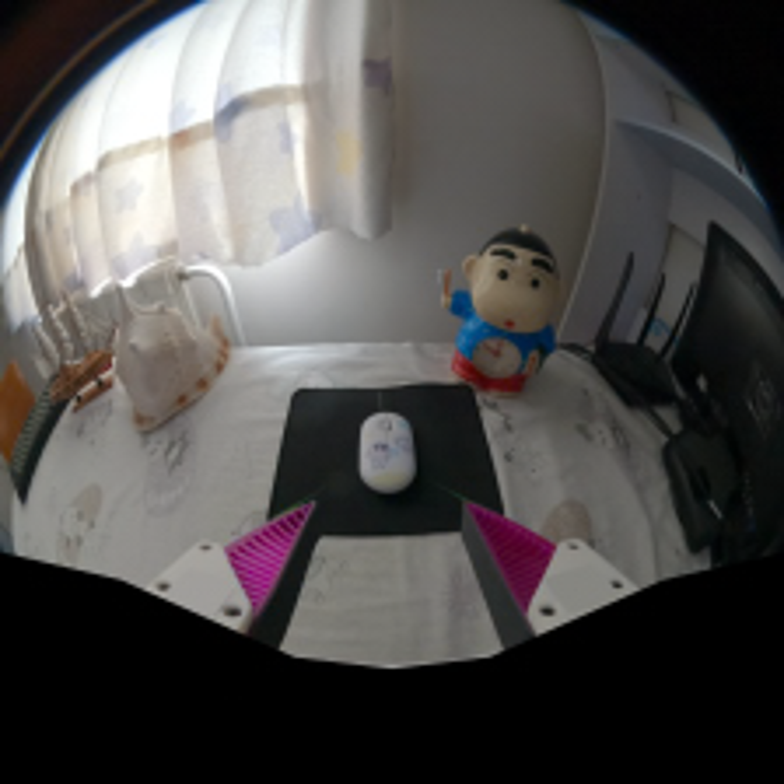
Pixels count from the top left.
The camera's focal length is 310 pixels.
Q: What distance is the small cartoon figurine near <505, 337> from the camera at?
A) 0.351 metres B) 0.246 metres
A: A
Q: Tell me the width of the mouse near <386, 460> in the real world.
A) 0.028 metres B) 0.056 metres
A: B
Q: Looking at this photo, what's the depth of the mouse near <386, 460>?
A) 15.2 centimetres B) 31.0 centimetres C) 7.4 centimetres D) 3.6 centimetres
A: B
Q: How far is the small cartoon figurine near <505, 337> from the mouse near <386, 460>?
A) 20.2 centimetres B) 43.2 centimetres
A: A
